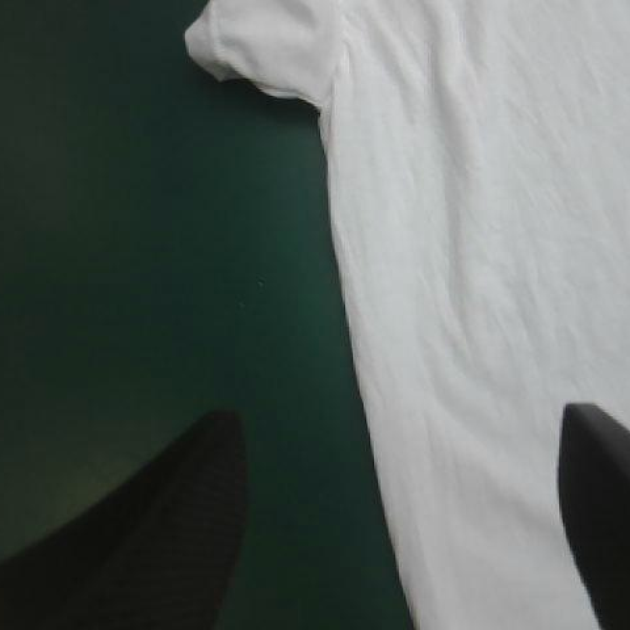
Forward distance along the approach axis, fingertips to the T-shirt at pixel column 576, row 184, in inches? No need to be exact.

About 8 in, forward only.

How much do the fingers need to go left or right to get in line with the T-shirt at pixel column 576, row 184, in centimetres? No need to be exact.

9 cm to the right, approximately.

